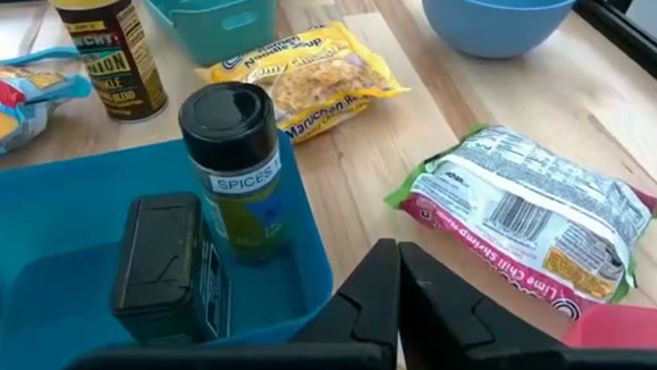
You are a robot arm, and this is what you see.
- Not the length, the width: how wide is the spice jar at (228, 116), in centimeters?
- around 4.0 cm
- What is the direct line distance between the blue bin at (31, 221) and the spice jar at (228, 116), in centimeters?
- around 14.9 cm
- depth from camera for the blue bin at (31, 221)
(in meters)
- around 0.248 m
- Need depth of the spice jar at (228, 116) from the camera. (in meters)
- around 0.199 m
